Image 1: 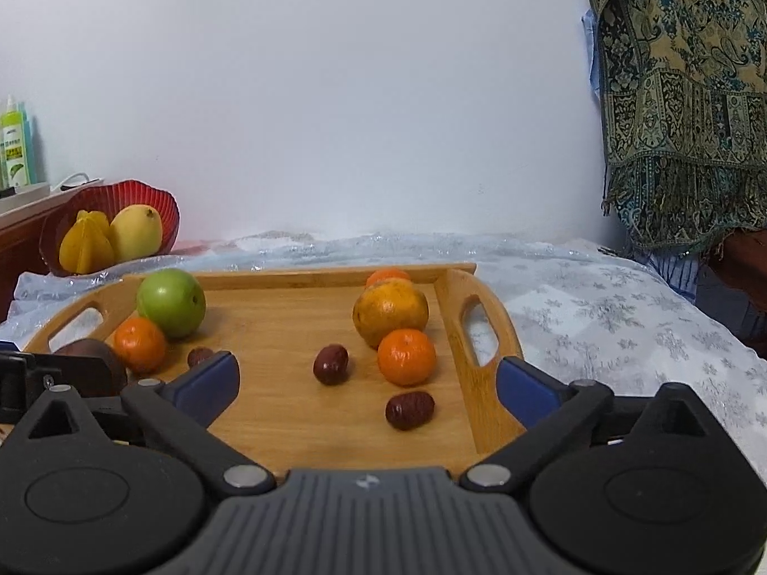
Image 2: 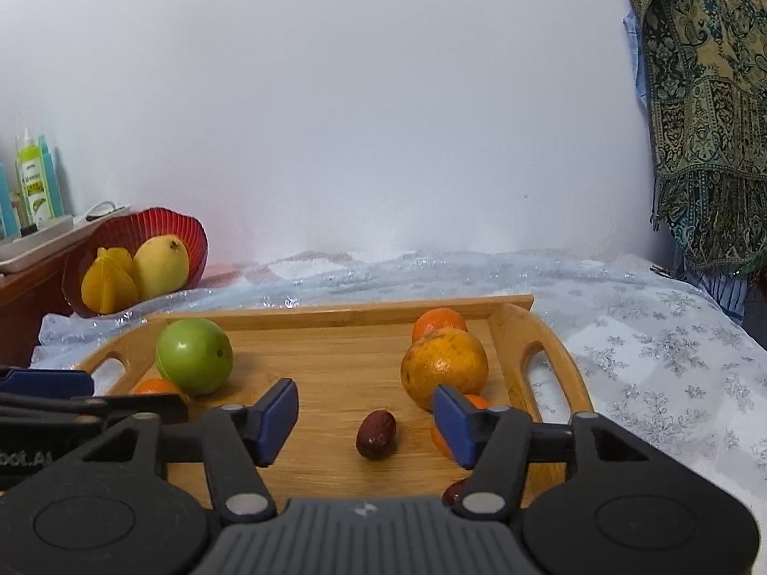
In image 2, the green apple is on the left.
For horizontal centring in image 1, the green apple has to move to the right.
